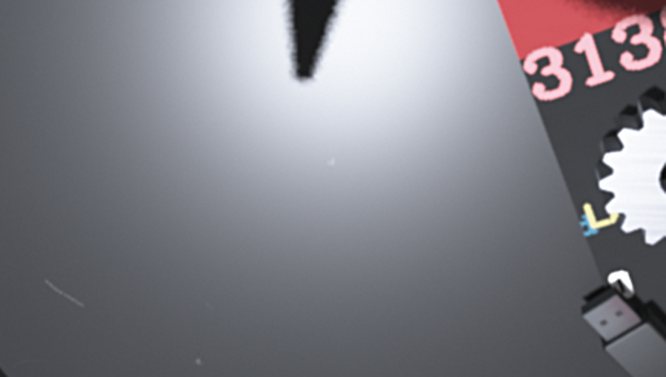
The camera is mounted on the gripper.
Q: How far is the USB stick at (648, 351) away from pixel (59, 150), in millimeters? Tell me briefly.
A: Going straight from the USB stick at (648, 351) to pixel (59, 150) covers 176 millimeters.
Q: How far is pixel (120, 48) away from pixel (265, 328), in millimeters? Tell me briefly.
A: Going straight from pixel (120, 48) to pixel (265, 328) covers 97 millimeters.
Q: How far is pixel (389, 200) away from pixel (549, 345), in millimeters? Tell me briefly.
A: Going straight from pixel (389, 200) to pixel (549, 345) covers 69 millimeters.
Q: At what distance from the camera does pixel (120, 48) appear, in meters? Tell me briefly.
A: Pixel (120, 48) lies at roughly 0.236 meters from the camera.
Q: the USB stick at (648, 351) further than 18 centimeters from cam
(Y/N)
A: Y
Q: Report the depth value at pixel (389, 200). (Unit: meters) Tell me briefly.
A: In this image, the depth of pixel (389, 200) is roughly 0.249 meters.
